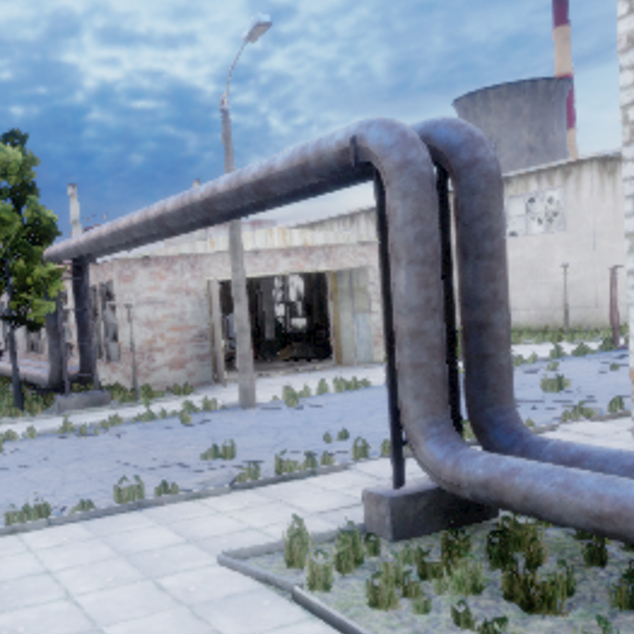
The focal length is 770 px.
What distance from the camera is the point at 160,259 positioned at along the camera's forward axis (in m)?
28.2

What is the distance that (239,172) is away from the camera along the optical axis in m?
12.8

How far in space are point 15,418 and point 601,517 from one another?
734 inches

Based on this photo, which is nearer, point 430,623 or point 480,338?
point 430,623

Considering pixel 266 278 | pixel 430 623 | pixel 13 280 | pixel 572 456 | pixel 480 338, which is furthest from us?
pixel 266 278

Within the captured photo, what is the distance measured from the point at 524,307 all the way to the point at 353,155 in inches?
1319

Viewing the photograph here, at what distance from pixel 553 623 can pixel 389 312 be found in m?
4.17

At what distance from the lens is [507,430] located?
10161 millimetres

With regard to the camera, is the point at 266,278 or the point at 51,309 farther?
the point at 266,278

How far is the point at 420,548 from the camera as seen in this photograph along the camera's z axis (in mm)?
9310

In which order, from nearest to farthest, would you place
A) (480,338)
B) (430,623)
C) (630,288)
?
(430,623), (480,338), (630,288)

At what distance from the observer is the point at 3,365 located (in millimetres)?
30936

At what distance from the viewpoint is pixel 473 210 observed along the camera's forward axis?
33.6 ft

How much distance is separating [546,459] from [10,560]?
6.79 m

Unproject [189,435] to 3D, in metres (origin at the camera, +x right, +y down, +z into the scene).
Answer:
(-3.19, 2.93, 18.57)

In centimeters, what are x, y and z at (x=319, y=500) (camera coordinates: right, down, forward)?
(-4, 288, 1214)

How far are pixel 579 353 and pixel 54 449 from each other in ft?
66.3

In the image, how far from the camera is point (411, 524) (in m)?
10.2

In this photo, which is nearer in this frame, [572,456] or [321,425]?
[572,456]

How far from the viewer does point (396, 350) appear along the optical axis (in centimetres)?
992

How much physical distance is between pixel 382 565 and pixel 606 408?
12083 millimetres

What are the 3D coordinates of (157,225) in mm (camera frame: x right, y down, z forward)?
(-3360, -1873, 15835)

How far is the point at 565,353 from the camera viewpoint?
30.2 m
